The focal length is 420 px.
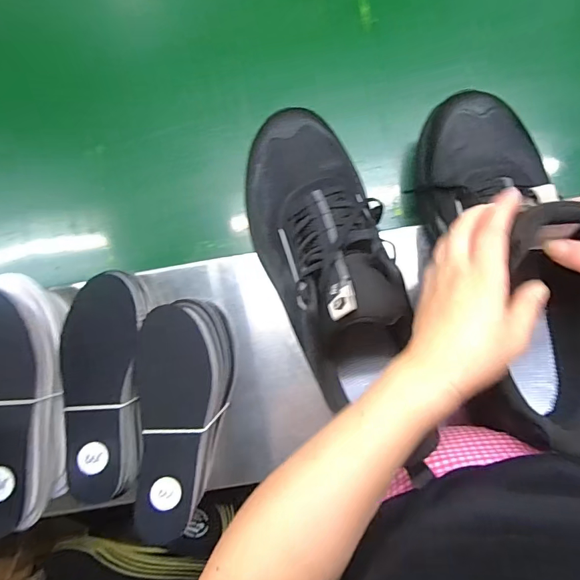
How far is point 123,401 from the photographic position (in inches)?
16.74

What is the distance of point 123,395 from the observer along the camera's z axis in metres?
0.425

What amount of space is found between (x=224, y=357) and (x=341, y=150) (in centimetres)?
23.7

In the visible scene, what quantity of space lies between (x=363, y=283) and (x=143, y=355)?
235mm

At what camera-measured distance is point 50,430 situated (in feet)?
1.365

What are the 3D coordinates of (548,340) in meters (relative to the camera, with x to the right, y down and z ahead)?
(0.249, 0.048, 0.395)

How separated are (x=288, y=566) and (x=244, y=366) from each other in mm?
326

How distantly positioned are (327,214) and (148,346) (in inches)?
8.46

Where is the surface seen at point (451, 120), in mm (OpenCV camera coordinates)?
(150, -157, 374)

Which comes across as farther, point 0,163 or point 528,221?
point 0,163

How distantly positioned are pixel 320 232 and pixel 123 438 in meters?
0.274

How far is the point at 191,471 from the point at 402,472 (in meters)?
0.197

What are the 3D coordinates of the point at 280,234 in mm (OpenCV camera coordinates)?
(-7, -50, 376)

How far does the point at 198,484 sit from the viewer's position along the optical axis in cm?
42.4

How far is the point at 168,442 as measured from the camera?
413mm

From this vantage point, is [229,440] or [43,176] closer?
[229,440]

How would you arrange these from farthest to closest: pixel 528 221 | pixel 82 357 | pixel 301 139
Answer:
1. pixel 82 357
2. pixel 301 139
3. pixel 528 221

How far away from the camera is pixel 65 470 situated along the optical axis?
1.428 feet

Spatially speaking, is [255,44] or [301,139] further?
[255,44]

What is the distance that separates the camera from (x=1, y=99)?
2.528 ft

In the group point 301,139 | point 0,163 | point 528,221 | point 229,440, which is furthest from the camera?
point 0,163

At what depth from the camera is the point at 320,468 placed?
260 mm

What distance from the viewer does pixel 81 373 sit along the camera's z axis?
43.4 cm
